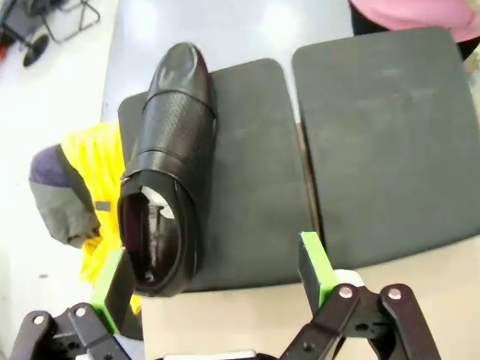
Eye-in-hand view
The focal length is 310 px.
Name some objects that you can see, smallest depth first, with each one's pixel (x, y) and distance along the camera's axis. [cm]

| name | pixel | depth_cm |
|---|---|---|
| dark gray mat | [390, 120] | 28.9 |
| black leather shoe | [162, 198] | 31.6 |
| dark gray mat | [259, 209] | 32.8 |
| yellow jacket | [95, 153] | 73.6 |

